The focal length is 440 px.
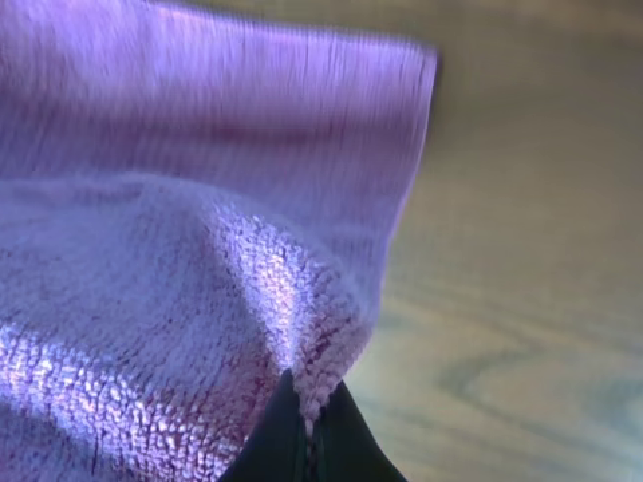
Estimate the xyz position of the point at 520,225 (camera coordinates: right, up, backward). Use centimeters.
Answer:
(11.5, 0.9, -25.6)

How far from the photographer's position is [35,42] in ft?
0.823

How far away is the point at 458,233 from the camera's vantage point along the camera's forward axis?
0.854ft

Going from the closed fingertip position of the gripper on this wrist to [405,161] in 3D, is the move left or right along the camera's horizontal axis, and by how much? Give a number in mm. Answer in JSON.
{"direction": "right", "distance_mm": 52}

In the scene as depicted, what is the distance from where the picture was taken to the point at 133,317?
0.179 m

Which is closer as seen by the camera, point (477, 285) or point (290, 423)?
point (290, 423)

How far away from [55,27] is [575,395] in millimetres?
389

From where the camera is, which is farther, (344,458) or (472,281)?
(472,281)

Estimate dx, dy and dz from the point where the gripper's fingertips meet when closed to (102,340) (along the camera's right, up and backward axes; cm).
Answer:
(-8.5, -0.6, -7.9)

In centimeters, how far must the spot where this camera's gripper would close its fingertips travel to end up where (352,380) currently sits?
20.3

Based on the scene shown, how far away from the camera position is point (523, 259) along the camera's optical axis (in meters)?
0.260

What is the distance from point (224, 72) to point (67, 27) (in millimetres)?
99

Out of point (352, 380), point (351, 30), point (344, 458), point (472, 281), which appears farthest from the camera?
point (352, 380)

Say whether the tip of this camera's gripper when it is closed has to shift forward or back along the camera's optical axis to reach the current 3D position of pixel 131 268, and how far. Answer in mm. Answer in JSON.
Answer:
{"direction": "forward", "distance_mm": 99}

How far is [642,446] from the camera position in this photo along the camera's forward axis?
279 mm

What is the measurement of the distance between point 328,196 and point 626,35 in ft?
0.574

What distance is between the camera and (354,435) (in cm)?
6.6

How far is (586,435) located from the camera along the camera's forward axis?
282 mm

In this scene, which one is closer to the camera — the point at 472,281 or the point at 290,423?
the point at 290,423

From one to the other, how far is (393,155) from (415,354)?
12.6 cm

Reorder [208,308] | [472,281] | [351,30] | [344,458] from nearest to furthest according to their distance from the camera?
1. [344,458]
2. [208,308]
3. [351,30]
4. [472,281]

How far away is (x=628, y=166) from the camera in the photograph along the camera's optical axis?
244mm

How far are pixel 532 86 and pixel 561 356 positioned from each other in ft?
0.532

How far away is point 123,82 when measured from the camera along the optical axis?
252 mm

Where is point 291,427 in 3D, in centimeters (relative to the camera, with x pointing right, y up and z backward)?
(-0.5, -3.0, -6.9)

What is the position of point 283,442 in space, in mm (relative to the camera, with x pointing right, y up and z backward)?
(-6, -30, -64)

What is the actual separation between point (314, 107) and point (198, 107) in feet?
0.222
